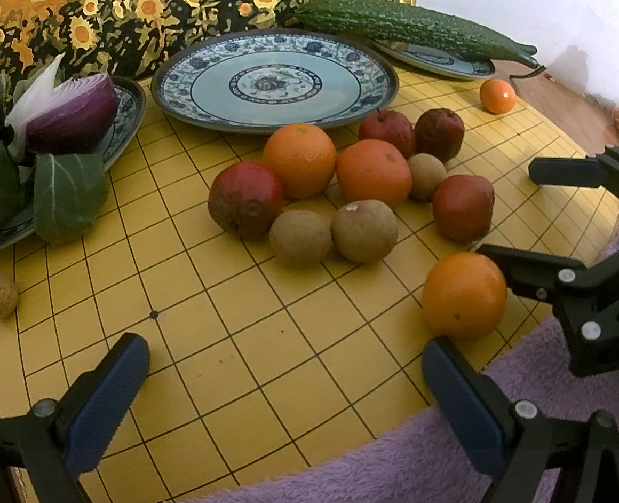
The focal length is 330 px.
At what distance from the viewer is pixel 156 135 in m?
0.181

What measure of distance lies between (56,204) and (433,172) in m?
0.178

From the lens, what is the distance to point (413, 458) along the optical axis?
89 mm

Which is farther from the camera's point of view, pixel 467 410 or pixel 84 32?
pixel 84 32

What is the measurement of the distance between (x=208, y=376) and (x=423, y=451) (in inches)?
3.14

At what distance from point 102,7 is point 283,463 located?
32.3 centimetres

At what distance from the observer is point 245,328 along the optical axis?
11.8 cm

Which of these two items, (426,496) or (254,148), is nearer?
(426,496)

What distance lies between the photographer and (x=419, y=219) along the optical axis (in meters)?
0.155

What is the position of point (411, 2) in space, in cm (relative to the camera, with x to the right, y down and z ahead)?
(13.9, -31.8, 31.8)

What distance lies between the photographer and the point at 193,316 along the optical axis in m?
0.119

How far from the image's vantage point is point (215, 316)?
0.120 meters

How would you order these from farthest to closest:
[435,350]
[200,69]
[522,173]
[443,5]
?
[443,5], [200,69], [522,173], [435,350]

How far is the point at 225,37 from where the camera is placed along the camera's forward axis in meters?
0.240

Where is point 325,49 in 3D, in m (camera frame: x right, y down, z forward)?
(0.017, -0.176, 0.248)

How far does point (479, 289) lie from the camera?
0.330 feet

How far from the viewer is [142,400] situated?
9.8 centimetres

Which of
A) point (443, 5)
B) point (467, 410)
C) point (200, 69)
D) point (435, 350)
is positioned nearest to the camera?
point (467, 410)

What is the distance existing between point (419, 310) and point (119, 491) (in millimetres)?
135

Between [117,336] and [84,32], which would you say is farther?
[84,32]

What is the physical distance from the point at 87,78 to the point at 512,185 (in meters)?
0.267

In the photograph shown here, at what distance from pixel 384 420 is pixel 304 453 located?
0.030 metres

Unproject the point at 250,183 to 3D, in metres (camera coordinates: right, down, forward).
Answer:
(-0.023, -0.026, 0.123)
